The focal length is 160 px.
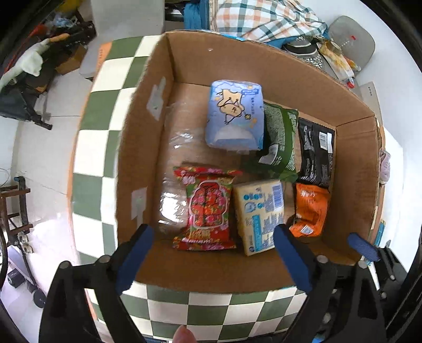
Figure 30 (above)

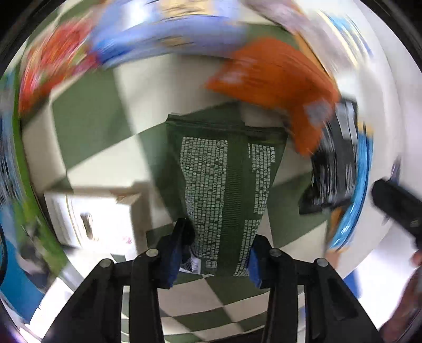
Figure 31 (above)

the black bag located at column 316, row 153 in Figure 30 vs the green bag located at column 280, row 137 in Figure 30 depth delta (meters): 0.036
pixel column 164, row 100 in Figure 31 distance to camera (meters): 0.095
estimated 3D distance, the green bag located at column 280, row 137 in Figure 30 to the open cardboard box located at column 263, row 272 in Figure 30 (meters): 0.169
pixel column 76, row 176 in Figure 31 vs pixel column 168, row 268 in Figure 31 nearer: pixel column 168, row 268 in Figure 31
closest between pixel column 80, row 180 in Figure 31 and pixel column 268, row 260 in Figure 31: pixel column 268, row 260 in Figure 31
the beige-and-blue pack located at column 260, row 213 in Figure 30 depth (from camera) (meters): 0.194
